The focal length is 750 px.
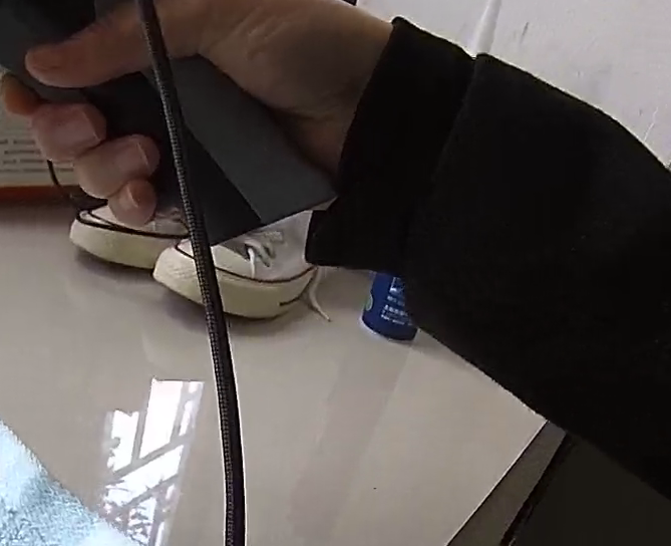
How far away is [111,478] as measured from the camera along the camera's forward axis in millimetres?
395

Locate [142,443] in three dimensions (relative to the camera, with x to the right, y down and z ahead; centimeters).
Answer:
(-11.5, 10.2, 43.5)

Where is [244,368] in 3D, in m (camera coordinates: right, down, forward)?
(-0.068, 0.072, 0.559)

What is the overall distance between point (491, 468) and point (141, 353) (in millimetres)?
273

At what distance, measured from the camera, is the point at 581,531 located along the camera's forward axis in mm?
1320

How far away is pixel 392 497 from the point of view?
46.6cm

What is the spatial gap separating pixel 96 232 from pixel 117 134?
444mm

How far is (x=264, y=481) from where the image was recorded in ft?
1.438

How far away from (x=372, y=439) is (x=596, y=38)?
576mm

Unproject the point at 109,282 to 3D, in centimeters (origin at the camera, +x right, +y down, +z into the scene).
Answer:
(-19.3, 0.6, 62.9)

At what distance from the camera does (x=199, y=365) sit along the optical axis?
544 mm

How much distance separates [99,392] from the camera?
1.547 feet

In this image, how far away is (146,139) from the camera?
0.225m

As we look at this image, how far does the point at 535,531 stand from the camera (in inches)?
53.14

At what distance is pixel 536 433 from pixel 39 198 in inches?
20.58

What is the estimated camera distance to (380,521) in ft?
1.434

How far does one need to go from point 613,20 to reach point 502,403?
1.580ft
